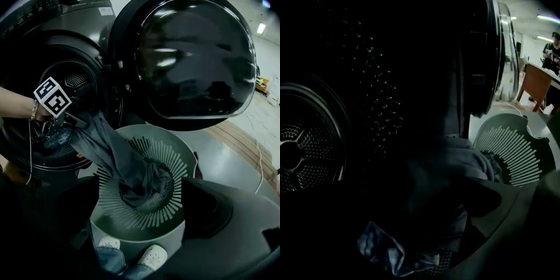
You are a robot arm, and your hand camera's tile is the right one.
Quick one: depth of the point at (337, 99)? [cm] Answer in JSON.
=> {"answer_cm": 22.3}
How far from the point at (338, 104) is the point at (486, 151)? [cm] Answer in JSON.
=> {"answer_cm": 74.6}
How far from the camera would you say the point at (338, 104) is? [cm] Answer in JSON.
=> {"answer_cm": 23.0}
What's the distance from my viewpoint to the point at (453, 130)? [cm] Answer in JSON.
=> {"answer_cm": 14.8}
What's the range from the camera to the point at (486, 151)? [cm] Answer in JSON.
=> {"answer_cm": 39.6}
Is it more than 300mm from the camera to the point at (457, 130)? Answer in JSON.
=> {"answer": false}
